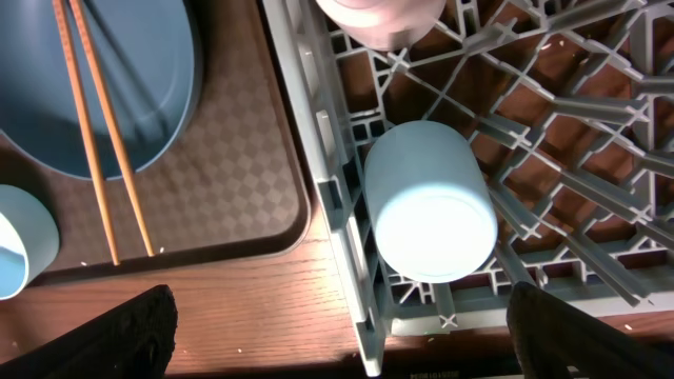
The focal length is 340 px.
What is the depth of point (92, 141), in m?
0.271
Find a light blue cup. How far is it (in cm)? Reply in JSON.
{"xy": [429, 204], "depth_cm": 17.8}
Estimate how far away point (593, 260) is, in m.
0.227
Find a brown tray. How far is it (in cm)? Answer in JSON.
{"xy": [223, 196], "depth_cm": 31.5}
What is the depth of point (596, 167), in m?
0.259
